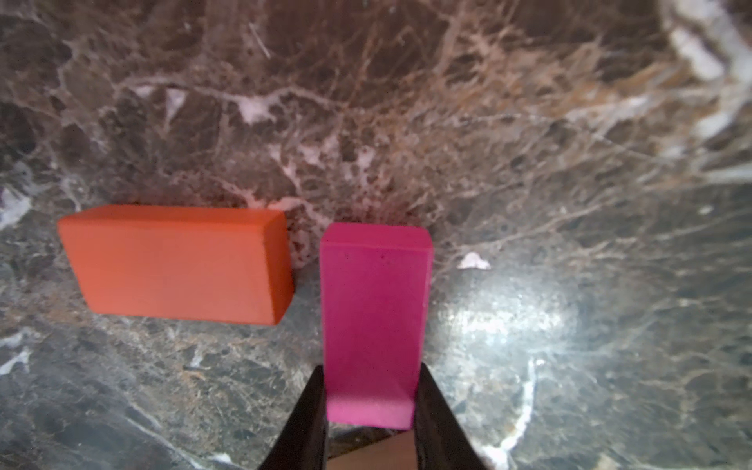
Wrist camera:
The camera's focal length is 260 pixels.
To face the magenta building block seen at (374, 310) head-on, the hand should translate 0.0 inches to the right and 1.5 inches up.
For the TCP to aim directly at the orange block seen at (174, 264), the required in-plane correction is 2.1 inches to the left and 1.8 inches up.
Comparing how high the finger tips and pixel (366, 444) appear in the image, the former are higher.
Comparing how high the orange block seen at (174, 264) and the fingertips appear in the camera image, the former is higher.
